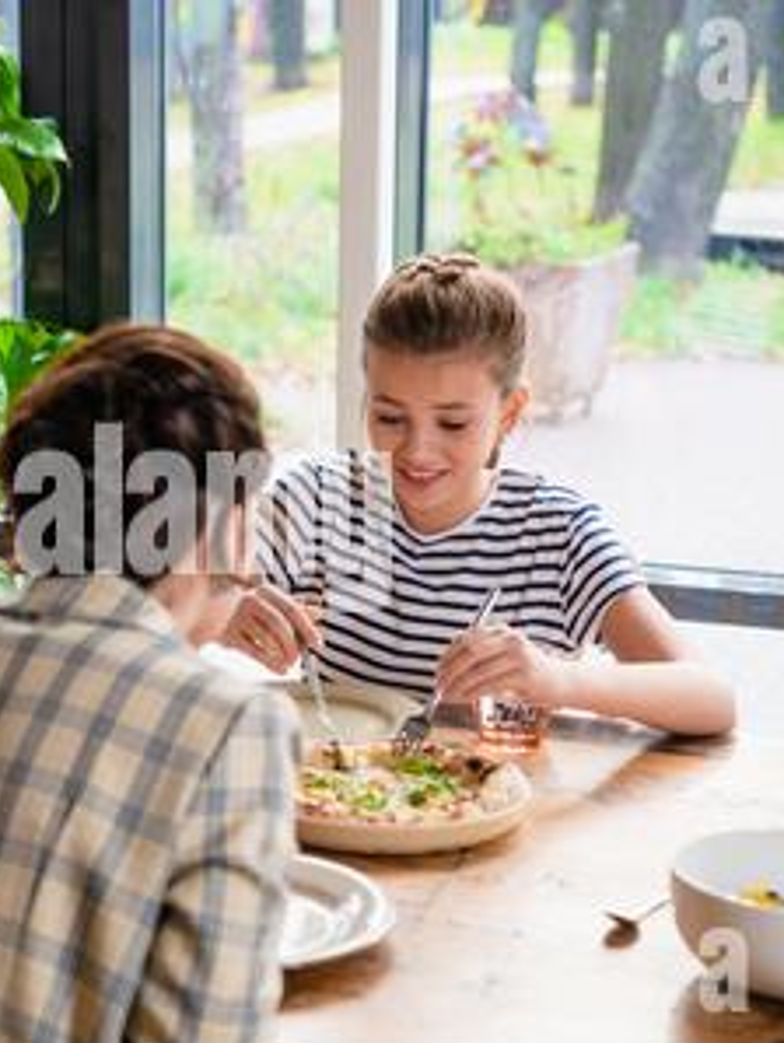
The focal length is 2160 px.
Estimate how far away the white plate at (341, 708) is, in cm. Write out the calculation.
Edge pixels: (293, 703), (417, 706)
True span ≈ 12.3 cm
Span in pixels = √((417 - 293)² + (706 - 703)²) = 124 px
Distance = focal length · true span / span in pixels = 2160 · 12.3 / 124 = 214.3 cm
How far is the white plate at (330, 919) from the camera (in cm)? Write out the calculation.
Edge pixels: (305, 854), (305, 969)
True span ≈ 8.8 cm
Span in pixels = 969 - 854 = 115 px
Distance = focal length · true span / span in pixels = 2160 · 8.8 / 115 = 165.3 cm
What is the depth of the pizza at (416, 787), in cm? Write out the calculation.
Edge pixels: (298, 781), (505, 781)
True span ≈ 18.1 cm
Span in pixels = 505 - 298 = 207 px
Distance = focal length · true span / span in pixels = 2160 · 18.1 / 207 = 188.9 cm
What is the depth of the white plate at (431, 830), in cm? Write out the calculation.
Edge pixels: (301, 842), (533, 790)
True span ≈ 19.5 cm
Span in pixels = √((533 - 301)² + (842 - 790)²) = 238 px
Distance = focal length · true span / span in pixels = 2160 · 19.5 / 238 = 177.0 cm
